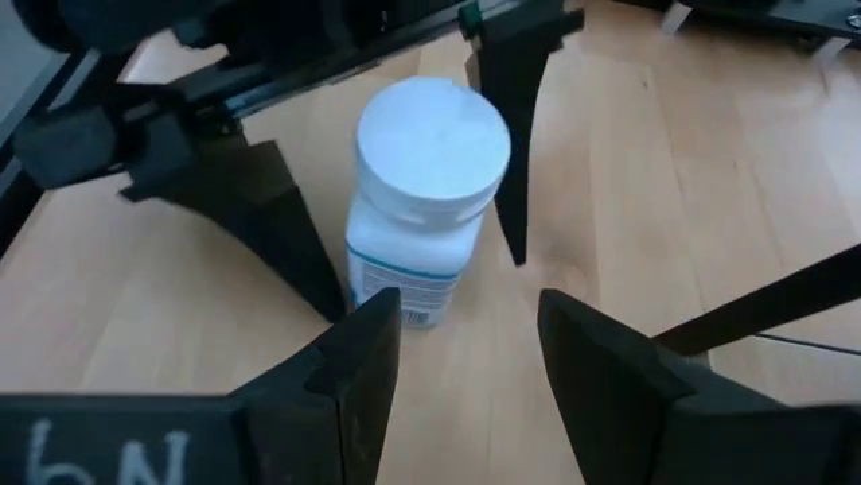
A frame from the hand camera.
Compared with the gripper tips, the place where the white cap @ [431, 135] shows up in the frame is higher.
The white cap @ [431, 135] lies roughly 1.9 in from the fingertips.
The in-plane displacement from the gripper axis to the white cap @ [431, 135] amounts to 0.4 in left and 1.6 in up.
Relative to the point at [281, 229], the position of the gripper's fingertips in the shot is lower.
